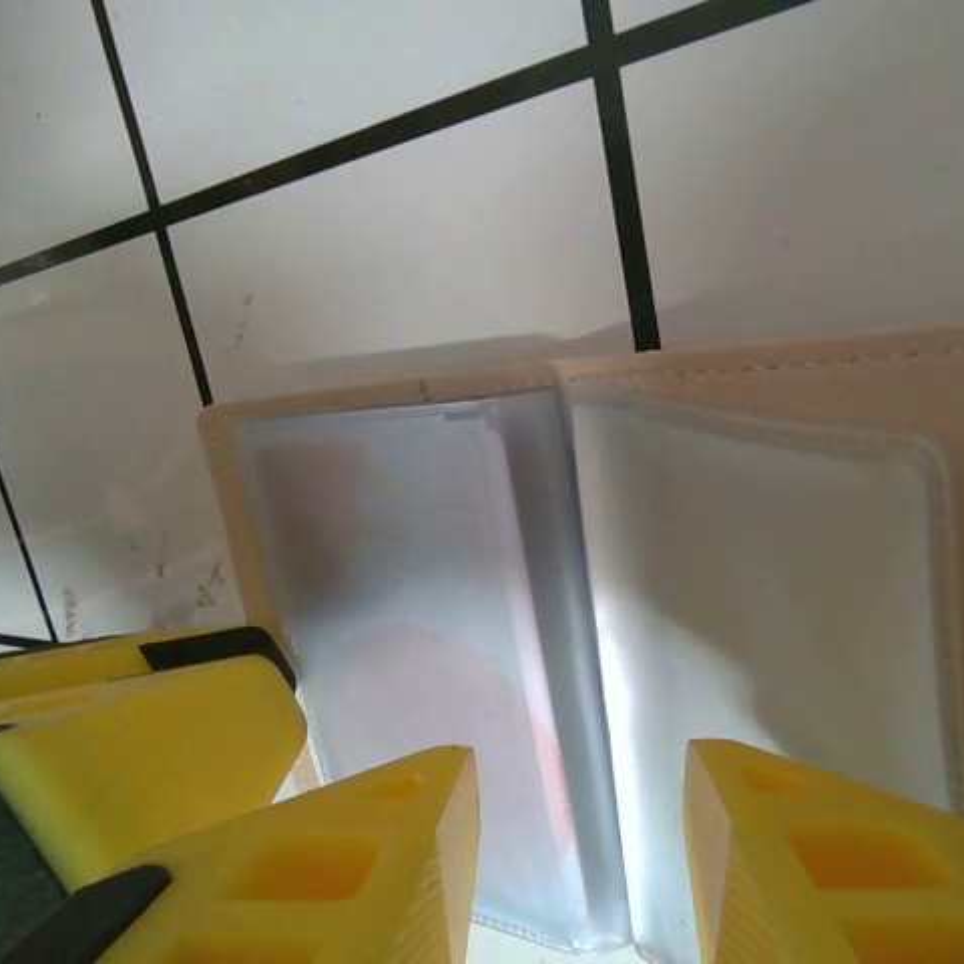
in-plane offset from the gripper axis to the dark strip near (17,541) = 157 millimeters to the left, then 40 millimeters down
